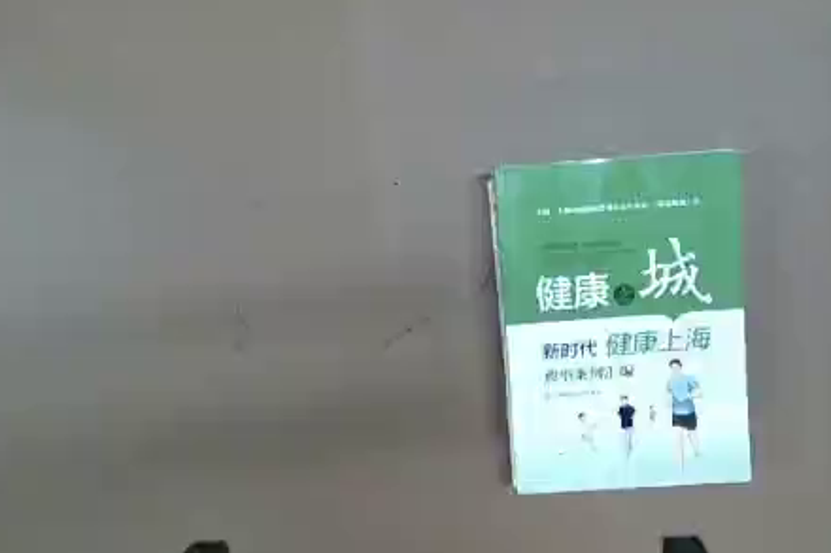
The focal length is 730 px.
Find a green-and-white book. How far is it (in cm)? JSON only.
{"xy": [622, 323], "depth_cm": 52.4}
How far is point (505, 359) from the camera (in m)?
0.532
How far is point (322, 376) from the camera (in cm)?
56.9
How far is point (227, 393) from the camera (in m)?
0.571
